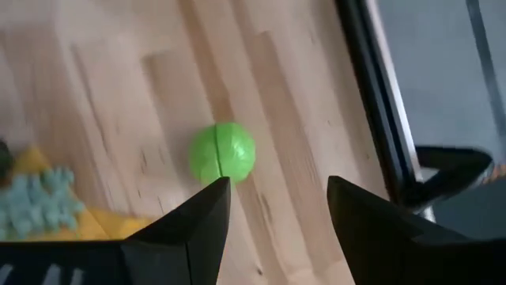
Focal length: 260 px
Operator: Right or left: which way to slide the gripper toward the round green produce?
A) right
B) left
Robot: B
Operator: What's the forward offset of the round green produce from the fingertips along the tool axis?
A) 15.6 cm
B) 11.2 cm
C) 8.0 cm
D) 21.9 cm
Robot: C
